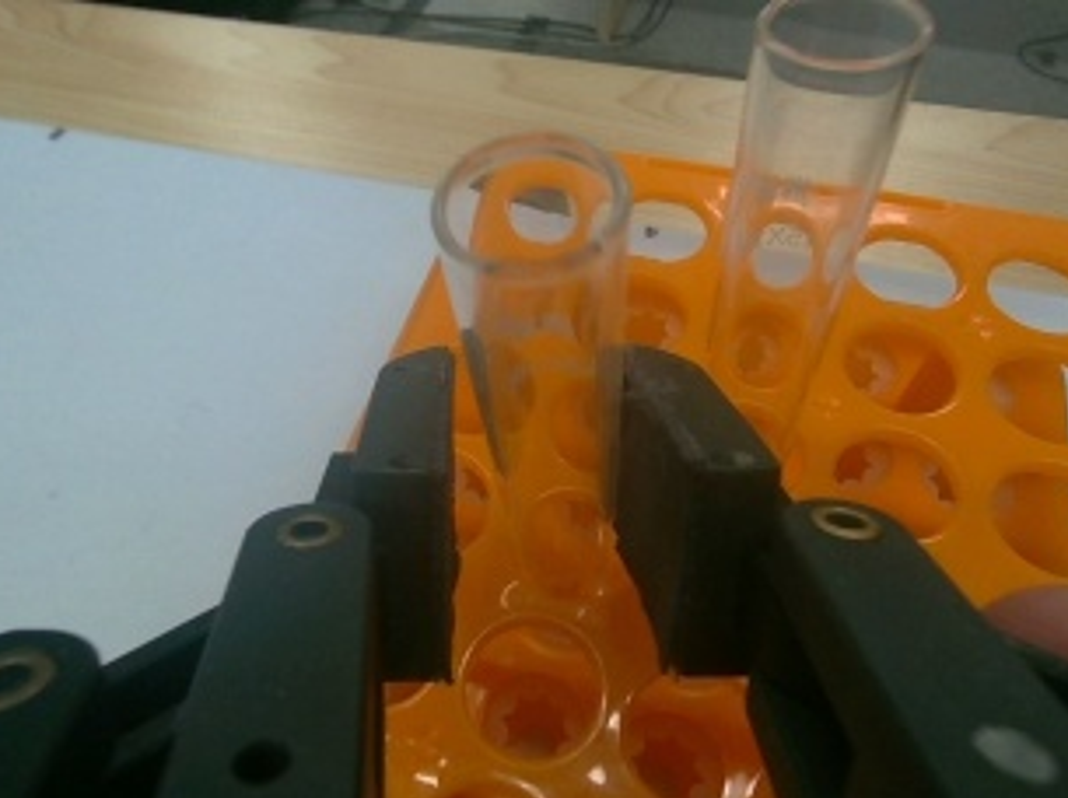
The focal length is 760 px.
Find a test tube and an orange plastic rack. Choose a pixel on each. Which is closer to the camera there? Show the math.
Test tube: at (838, 47), depth ≈ 7.1 cm
Orange plastic rack: at (982, 418), depth ≈ 12.1 cm
Depths: 7.1 < 12.1
Closer: test tube
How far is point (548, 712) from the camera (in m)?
0.107
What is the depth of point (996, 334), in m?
0.129
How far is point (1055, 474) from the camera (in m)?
0.116
